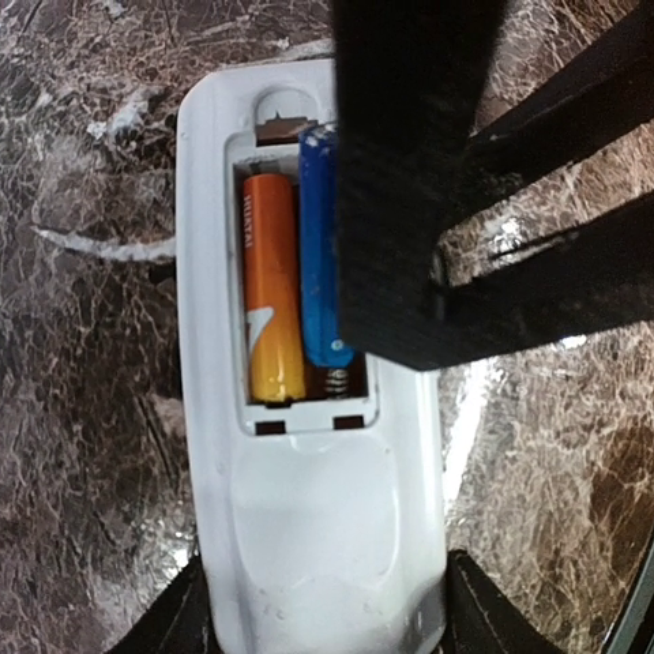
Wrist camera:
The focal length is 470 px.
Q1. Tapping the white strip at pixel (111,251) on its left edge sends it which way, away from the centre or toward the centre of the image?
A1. Toward the centre.

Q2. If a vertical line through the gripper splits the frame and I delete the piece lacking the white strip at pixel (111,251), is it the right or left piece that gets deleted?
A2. Right.

